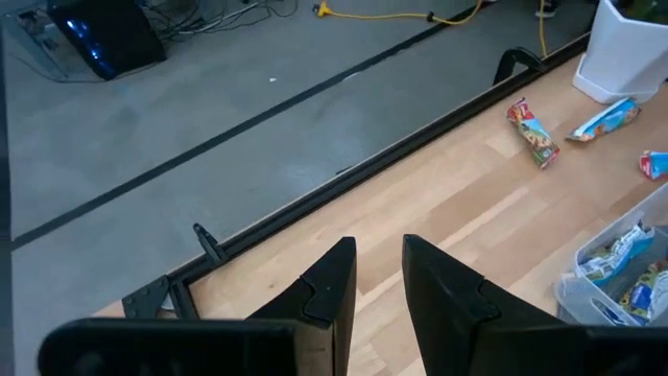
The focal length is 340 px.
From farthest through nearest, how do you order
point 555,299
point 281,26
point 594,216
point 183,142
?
point 281,26 → point 183,142 → point 594,216 → point 555,299

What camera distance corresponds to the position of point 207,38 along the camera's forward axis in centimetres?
263.7

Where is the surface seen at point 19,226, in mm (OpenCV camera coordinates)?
(-1650, 179, 1737)

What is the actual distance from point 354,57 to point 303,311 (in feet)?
7.770

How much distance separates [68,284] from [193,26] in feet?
6.904

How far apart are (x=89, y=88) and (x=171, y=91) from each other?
0.710 metres

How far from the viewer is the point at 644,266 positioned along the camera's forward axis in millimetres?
398

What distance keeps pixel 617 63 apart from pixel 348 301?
2.211 feet

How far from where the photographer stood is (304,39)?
245.2 cm

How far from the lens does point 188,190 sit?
1736 mm

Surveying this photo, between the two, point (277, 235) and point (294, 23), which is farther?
point (294, 23)

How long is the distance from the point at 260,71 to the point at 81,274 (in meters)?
1.552

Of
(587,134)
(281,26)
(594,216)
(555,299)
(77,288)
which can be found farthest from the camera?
(281,26)

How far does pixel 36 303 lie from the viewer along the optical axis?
57.28 inches

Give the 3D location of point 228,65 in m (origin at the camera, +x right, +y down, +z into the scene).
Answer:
(-0.771, -0.892, 2.378)

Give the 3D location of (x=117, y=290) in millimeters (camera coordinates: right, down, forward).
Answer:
(-949, 429, 1446)

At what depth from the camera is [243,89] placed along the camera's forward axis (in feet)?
7.187

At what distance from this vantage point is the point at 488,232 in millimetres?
462

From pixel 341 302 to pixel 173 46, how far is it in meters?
3.097

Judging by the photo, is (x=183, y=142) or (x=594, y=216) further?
(x=183, y=142)

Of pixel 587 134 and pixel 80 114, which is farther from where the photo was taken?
pixel 80 114

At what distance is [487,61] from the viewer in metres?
2.076

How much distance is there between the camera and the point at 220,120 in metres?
2.036
